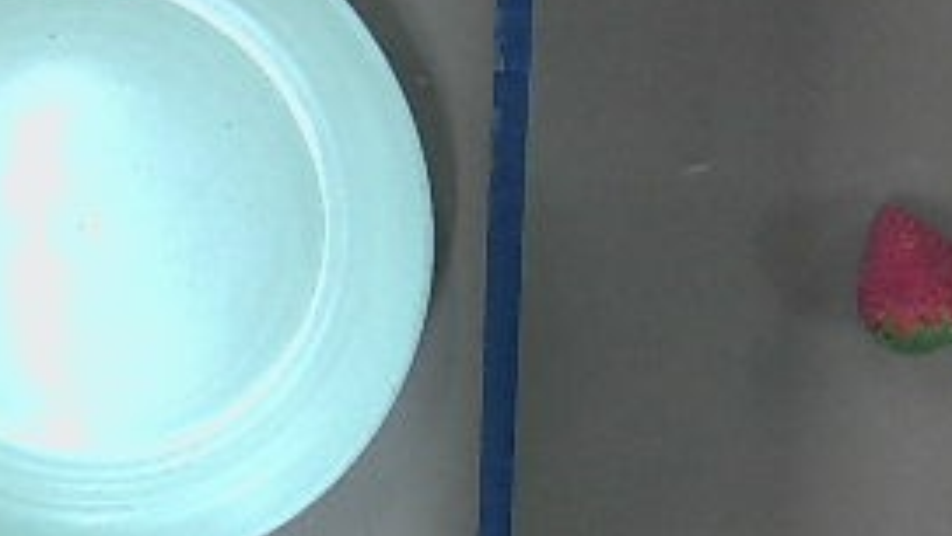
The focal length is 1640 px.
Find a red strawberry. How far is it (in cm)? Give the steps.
Pixel: (918, 275)
Opposite edges: (902, 347), (936, 229)
Apparent span = √((936 - 902)² + (347 - 229)²) = 123 px
Real span ≈ 3.3 cm
Distance from the camera = focal length × real span / apparent span = 1640 × 3.3 / 123 = 44.0 cm
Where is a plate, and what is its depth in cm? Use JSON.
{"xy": [68, 194], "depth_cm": 45.8}
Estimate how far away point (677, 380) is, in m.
0.47
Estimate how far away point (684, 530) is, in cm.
47.8
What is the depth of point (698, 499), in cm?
47.6
